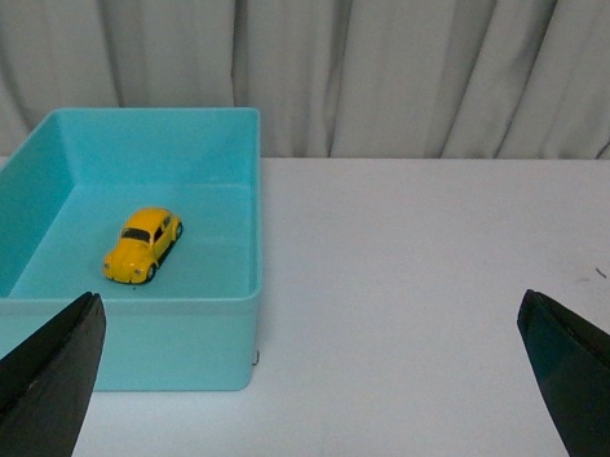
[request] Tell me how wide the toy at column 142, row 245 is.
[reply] 1.8 in
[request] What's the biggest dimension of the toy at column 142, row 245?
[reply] 3.2 in
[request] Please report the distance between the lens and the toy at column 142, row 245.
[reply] 18.0 in
